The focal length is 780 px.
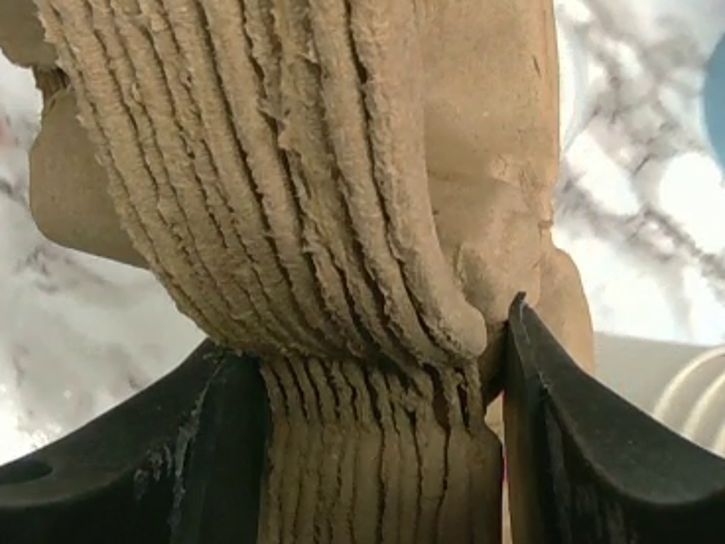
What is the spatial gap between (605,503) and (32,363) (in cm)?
28.1

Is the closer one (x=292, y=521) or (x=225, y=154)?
(x=225, y=154)

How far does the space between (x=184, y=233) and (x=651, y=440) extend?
0.195 feet

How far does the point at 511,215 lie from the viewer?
0.121m

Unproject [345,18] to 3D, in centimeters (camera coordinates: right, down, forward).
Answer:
(-0.2, -2.7, 8.0)

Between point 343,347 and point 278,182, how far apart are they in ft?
0.094

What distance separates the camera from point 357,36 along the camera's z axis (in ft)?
0.262

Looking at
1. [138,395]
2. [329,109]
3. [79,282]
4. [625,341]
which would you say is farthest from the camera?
[625,341]

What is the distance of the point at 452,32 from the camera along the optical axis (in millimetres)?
113

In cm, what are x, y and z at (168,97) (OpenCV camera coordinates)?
(-2.2, -2.0, 8.9)

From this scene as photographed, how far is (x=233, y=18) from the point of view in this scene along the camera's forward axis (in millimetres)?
82

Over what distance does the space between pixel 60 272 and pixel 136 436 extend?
234 millimetres

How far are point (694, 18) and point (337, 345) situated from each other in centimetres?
38.3

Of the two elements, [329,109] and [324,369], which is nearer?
[329,109]

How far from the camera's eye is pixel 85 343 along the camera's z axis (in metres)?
0.311

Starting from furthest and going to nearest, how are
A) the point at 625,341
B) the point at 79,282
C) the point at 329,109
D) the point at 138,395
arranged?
the point at 625,341
the point at 79,282
the point at 138,395
the point at 329,109

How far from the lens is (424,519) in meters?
0.114

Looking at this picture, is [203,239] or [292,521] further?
[292,521]

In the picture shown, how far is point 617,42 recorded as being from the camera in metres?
0.389

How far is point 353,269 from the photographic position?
0.308 feet

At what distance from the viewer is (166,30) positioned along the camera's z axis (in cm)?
8.5

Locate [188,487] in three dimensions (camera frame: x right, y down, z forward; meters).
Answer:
(-0.020, 0.024, 0.091)

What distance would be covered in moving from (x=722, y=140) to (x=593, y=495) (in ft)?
1.301
